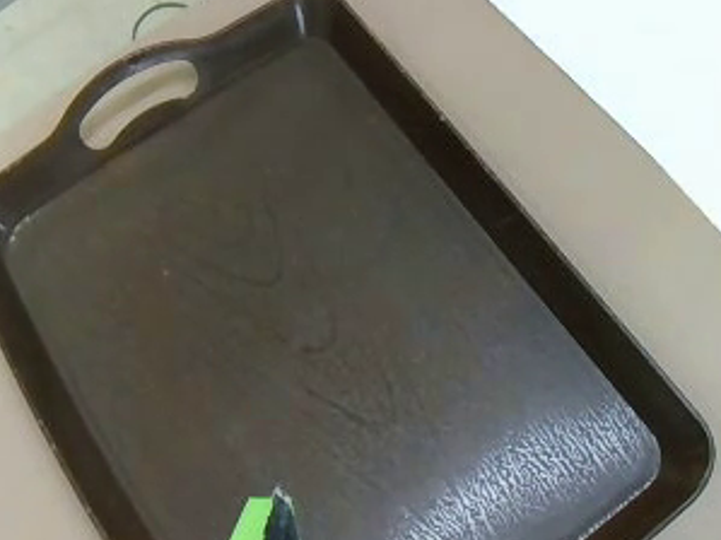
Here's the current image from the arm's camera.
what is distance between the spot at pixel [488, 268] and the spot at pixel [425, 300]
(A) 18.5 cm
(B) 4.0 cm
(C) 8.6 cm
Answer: B
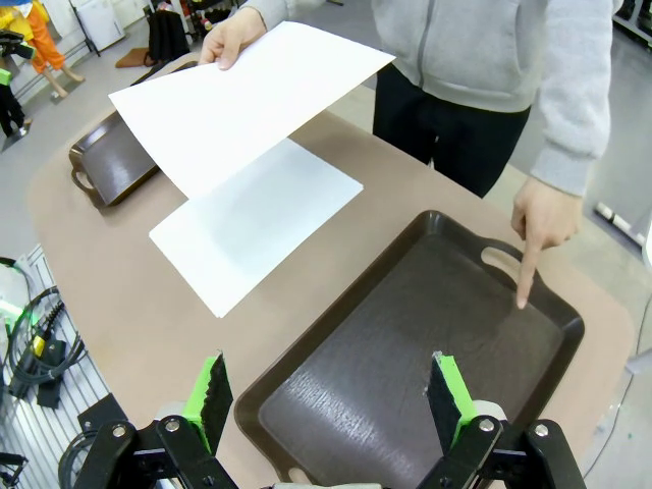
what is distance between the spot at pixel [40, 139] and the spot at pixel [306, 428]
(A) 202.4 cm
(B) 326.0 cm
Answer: B
